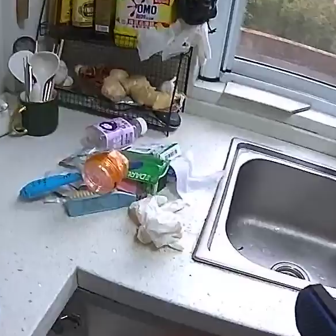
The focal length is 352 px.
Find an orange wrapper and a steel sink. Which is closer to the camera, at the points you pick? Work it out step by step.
Orange wrapper: at (105, 168), depth ≈ 53.0 cm
Steel sink: at (311, 233), depth ≈ 81.8 cm
Comparison: 53.0 < 81.8
Answer: orange wrapper
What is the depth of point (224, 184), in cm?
65.5
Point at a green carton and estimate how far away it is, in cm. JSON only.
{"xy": [151, 168], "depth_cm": 59.6}
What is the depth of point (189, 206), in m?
0.603
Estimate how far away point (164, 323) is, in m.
0.491
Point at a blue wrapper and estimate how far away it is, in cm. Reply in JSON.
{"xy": [48, 183], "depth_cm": 56.8}
